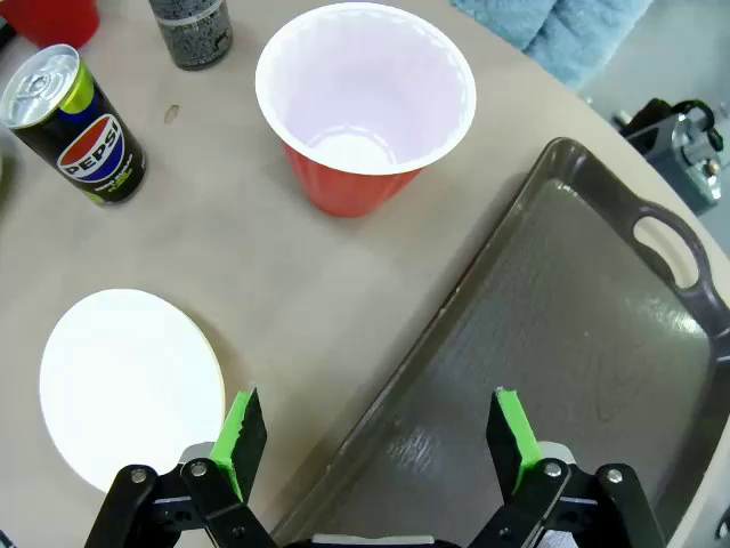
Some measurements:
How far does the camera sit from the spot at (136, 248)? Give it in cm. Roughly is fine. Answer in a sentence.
The camera sees the spot at (136, 248) at a depth of 24 cm.
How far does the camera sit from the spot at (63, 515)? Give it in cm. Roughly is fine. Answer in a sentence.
The camera sees the spot at (63, 515) at a depth of 20 cm.
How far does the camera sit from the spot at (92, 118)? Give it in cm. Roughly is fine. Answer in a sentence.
The camera sees the spot at (92, 118) at a depth of 17 cm.
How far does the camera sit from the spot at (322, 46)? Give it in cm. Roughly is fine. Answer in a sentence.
The camera sees the spot at (322, 46) at a depth of 18 cm.
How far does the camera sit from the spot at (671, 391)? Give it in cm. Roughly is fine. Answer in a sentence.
The camera sees the spot at (671, 391) at a depth of 27 cm.
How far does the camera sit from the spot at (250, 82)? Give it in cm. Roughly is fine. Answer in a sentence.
The camera sees the spot at (250, 82) at a depth of 27 cm.
